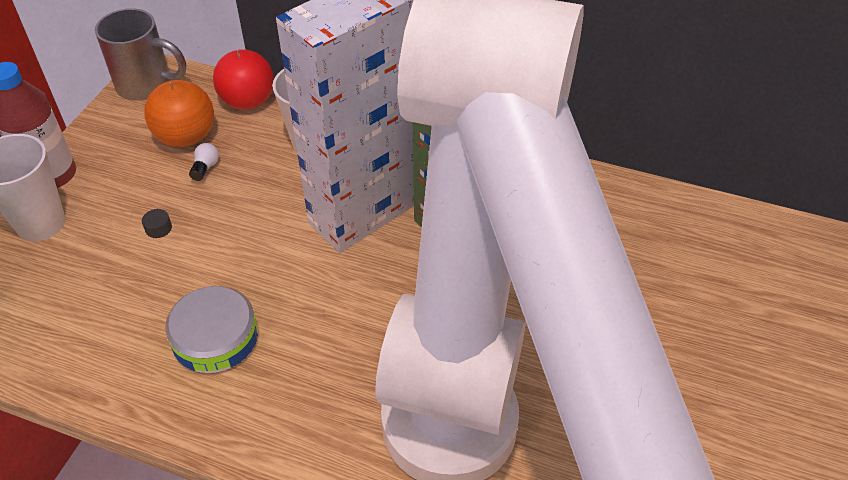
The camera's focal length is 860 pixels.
Query: Camera-to-pixel (x=129, y=0) range? No need to be exact.
Result: 261 cm
Query: What distance is the cap @ (x=156, y=223) from the camera at? No need to be exact.
Result: 94 cm
Query: How far away does the can @ (x=212, y=329) sit from the point where this was shot? No need to be exact.
Result: 82 cm
Query: Where along the depth axis is the bottle @ (x=33, y=120), counting from the camera? No need to be exact.
Result: 92 cm
Query: Is the bulb @ (x=203, y=160) further back in the scene than pixel (x=206, y=345)?
Result: yes
Query: how far apart pixel (x=419, y=419) and the cap @ (x=156, y=223)
No need to be exact.
Result: 39 cm
Query: Camera-to-pixel (x=348, y=173) range? No need to be exact.
Result: 85 cm
Query: How far off is the can @ (x=212, y=329) from the bottle @ (x=33, y=120)? No need to be exact.
Result: 32 cm
